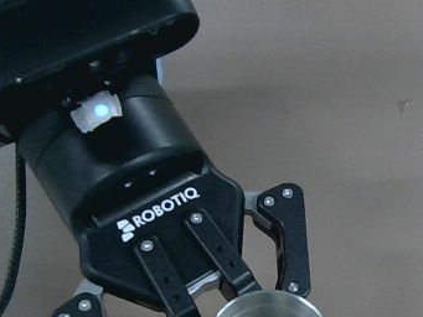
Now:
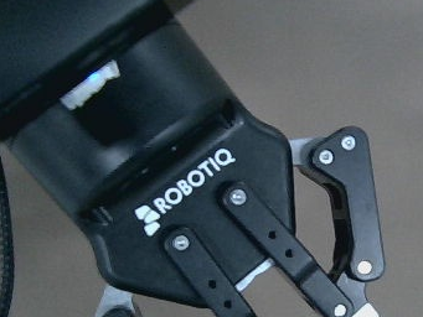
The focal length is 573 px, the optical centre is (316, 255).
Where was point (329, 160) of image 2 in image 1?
[271, 203]
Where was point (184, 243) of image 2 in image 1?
[149, 246]
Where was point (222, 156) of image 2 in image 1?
[190, 192]
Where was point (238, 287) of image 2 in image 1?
[188, 290]
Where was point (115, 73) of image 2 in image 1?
[119, 114]
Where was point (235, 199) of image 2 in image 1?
[193, 220]
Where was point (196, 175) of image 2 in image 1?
[168, 203]
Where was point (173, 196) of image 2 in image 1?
[147, 215]
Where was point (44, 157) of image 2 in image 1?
[56, 173]
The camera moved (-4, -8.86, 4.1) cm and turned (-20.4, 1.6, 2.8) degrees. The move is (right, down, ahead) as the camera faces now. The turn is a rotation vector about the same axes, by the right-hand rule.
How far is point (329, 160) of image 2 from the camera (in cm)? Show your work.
Match in image 1: (271, 203)
Lens distortion: small
Without the rotation = (271, 203) rotated by (20.4, -1.6, -2.8) degrees = (241, -17)
Shift in y = -17 - 160 = -177 px
Pixels from centre = -17 - 255 = -272 px
Depth = (focal length * move down - pixels from centre * move ahead) / shift = (573 * (-8.86) - (-272) * 4.1) / (-177) = (-5076.78 - (-1115.2)) / (-177) = -3961.58 / (-177) = 22.4 cm
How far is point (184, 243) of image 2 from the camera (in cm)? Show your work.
Match in image 1: (149, 246)
Lens distortion: small
Without the rotation = (149, 246) rotated by (20.4, -1.6, -2.8) degrees = (113, 40)
Shift in y = 40 - 243 = -203 px
Pixels from centre = 40 - 255 = -215 px
Depth = (focal length * move down - pixels from centre * move ahead) / shift = (573 * (-8.86) - (-215) * 4.1) / (-203) = (-5076.78 - (-881.5)) / (-203) = -4195.28 / (-203) = 20.7 cm
